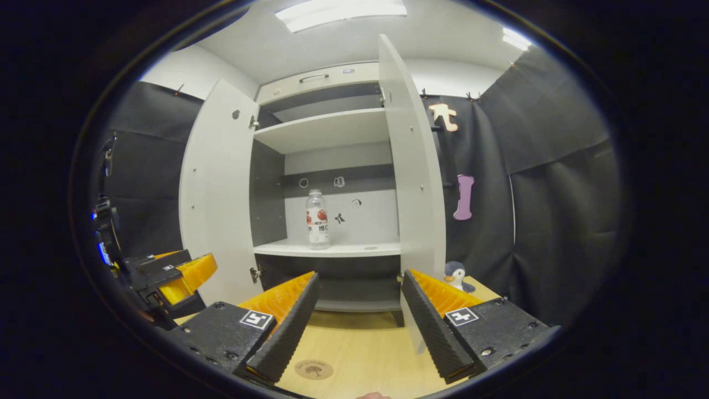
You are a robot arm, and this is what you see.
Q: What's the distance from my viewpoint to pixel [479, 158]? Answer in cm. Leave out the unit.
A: 86.7
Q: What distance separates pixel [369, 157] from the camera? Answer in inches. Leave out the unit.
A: 29.7
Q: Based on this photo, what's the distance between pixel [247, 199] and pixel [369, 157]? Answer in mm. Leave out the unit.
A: 531
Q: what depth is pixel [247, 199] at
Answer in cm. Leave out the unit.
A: 51.9
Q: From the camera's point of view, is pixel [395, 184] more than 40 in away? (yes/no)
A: no
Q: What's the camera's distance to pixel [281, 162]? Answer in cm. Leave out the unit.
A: 76.4
